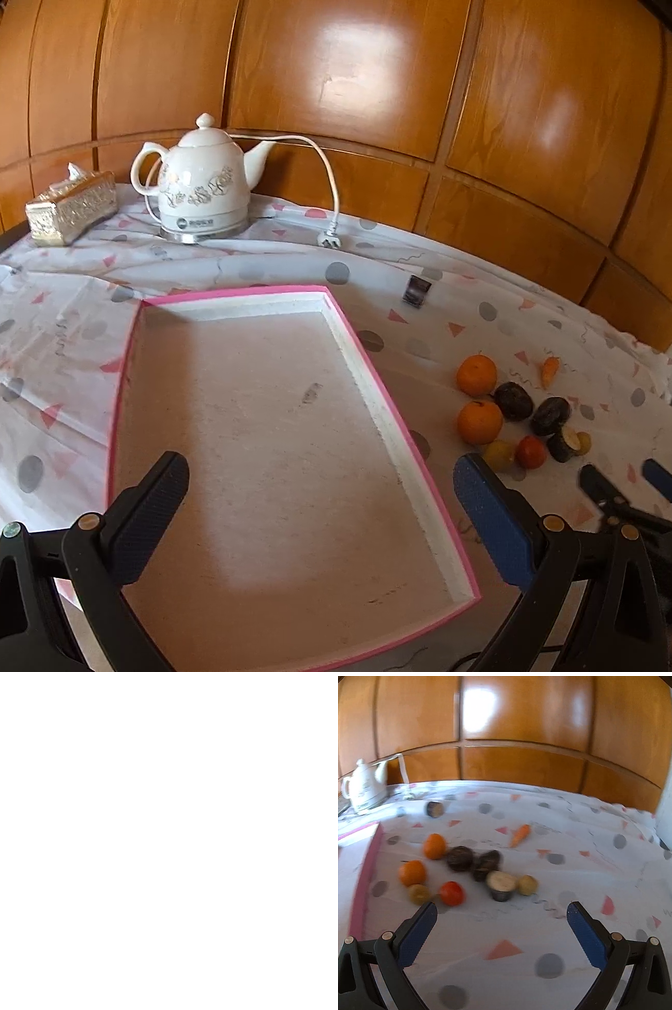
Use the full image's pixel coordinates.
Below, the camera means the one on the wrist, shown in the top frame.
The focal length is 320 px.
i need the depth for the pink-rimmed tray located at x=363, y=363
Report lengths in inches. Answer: 9.8 in
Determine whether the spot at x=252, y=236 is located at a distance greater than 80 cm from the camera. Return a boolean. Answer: false
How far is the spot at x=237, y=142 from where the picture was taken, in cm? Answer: 48.1 cm
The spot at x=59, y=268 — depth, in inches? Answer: 13.3 in
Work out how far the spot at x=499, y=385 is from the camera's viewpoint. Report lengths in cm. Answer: 31.5 cm
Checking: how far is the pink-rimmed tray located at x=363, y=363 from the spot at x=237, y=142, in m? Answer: 0.484 m
